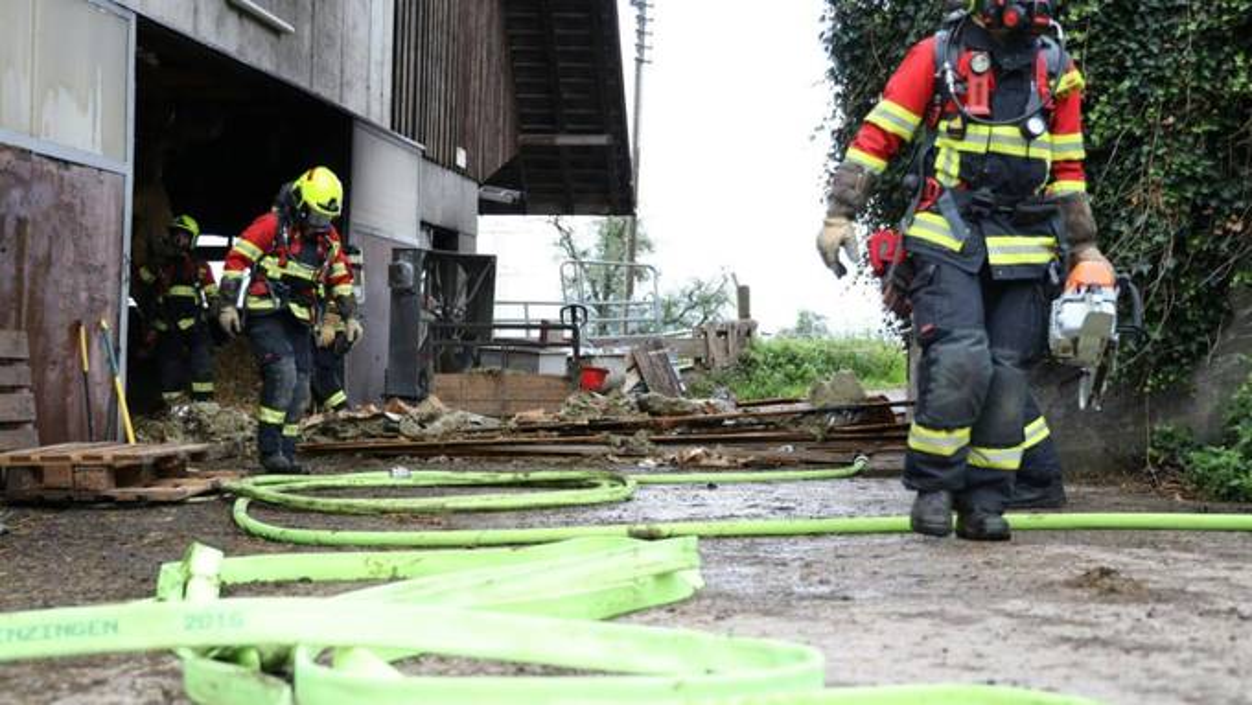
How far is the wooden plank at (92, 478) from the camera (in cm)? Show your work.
Edges: (74, 478), (115, 478)
Real size ≈ 19.3 cm
Apparent size = 115 − 74 = 41 px
Focal length ≈ 1380 px
Depth = focal length × real size / apparent size = 1380 × 19.3 / 41 = 649.6 cm
